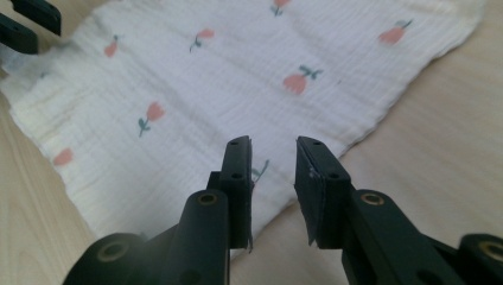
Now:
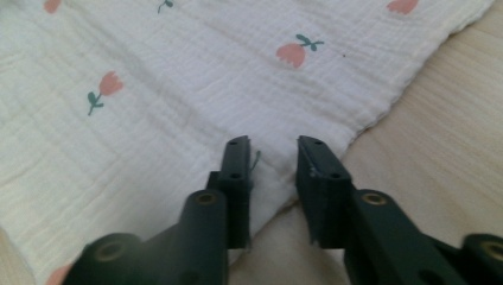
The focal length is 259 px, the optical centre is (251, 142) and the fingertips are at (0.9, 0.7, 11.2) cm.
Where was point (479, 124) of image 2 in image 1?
[453, 137]
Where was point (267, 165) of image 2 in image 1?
[274, 171]
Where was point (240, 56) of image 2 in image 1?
[254, 86]
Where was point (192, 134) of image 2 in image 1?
[217, 150]
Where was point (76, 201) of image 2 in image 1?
[133, 201]
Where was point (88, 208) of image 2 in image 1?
[141, 206]
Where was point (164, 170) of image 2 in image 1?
[195, 178]
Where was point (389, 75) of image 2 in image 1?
[376, 97]
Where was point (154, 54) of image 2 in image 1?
[188, 86]
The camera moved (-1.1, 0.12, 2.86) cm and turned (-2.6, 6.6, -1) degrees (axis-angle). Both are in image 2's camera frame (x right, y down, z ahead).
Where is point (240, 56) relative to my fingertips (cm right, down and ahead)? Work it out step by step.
Match in image 1: (254, 86)
Lens distortion: small
Without the rotation = (254, 86) rotated by (2.6, -6.6, 1) degrees = (225, 73)
Disparity in y = 73 - 56 = 17 px
Pixels from centre = 73 - 142 = -69 px
Depth = (focal length × move down - pixels from centre × move ahead) / disparity = (259 × 0.12 - (-69) × 2.86) / 17 = (31.08 - (-197.34)) / 17 = 228.42 / 17 = 13.4 cm
Right of the camera = (x - centre x) × depth / focal length = (240 - 251) × 13.4 / 259 = -0.6 cm
Down from the camera = (y - centre y) × depth / focal length = (56 - 142) × 13.4 / 259 = -4.4 cm
Offset = (right, down, depth) - fingertips = (-0.6, -4.4, 13.4) - (0.9, 0.7, 11.2) = (-1.5, -5.1, 2.2) cm
Between the fingers? no
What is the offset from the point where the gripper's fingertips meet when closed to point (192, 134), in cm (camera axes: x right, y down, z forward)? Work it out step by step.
Match in image 1: (217, 150)
Lens distortion: small
Without the rotation = (217, 150) rotated by (2.6, -6.6, 1) degrees = (186, 137)
Disparity in x = 186 - 192 = -6 px, too small to triangulate
Depth ≈ 11.2 cm
Right of the camera = (x - centre x) × depth / focal length = (192 - 251) × 11.2 / 259 = -2.6 cm
Down from the camera = (y - centre y) × depth / focal length = (134 - 142) × 11.2 / 259 = -0.3 cm
Offset = (right, down, depth) - fingertips = (-2.6, -0.3, 11.2) - (0.9, 0.7, 11.2) = (-3.5, -1.0, 0.0) cm
Between the fingers? maybe
